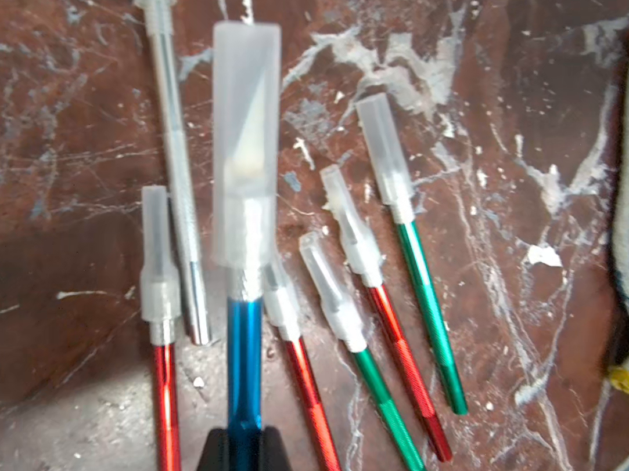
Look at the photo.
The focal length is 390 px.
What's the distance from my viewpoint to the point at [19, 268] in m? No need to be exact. about 0.10 m
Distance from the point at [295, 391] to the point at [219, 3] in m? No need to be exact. about 0.14 m
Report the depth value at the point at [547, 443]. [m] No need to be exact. about 0.25 m
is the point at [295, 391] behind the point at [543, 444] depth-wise no
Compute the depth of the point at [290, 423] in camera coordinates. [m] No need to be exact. about 0.16 m
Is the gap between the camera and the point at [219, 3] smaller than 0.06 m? no
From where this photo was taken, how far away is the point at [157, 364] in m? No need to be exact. about 0.12 m
